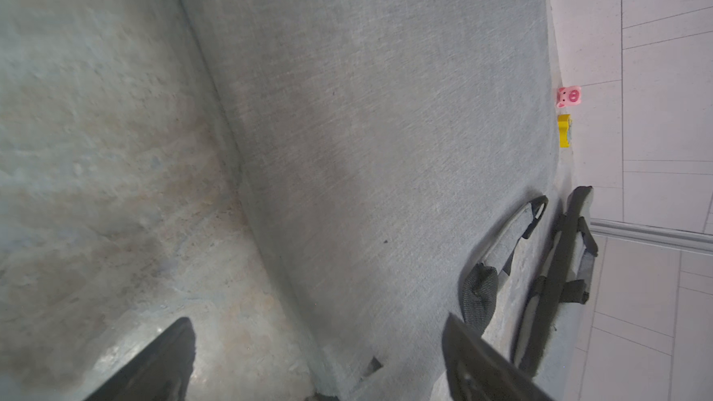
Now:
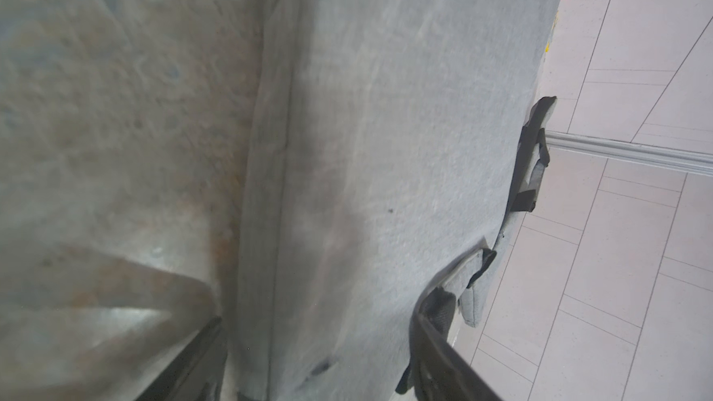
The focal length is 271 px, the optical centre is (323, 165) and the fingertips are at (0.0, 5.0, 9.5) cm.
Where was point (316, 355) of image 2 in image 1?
[363, 358]
